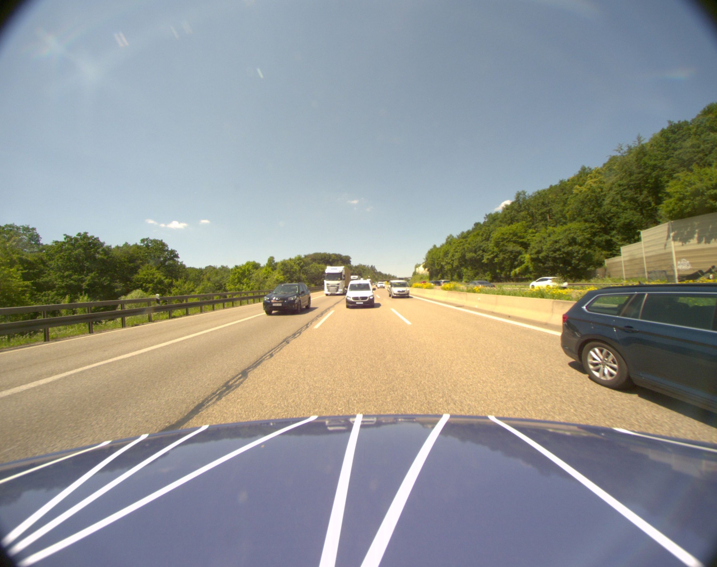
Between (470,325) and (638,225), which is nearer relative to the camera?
(470,325)

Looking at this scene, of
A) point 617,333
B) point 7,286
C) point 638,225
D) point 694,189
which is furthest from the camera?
point 638,225

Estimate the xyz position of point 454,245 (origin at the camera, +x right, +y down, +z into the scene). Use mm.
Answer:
(29698, -11550, 79785)

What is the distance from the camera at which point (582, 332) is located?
3868 mm

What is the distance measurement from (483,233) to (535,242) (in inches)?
712

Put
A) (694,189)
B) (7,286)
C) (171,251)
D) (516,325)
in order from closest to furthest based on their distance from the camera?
(516,325), (7,286), (694,189), (171,251)

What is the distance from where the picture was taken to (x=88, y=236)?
5091 cm

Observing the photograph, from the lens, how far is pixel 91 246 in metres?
49.0

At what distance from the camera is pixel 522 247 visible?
49649 mm

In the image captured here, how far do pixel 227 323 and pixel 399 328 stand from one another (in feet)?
25.6

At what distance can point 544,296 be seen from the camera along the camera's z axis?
1017 cm

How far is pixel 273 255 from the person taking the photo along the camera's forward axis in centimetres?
7690

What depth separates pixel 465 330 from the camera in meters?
8.62

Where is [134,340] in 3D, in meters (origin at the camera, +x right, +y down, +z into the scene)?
(-7.33, 1.87, 8.44)

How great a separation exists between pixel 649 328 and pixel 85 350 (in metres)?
12.3

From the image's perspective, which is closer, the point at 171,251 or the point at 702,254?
the point at 702,254

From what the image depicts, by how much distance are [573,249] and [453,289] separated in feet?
79.6

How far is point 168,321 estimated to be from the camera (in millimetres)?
13709

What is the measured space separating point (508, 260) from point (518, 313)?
160 ft

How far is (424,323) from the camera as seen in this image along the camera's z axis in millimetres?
10306

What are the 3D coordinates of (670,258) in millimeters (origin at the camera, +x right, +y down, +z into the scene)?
(27098, -2116, 22181)

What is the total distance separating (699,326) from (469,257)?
2691 inches

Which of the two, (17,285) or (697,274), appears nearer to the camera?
(17,285)
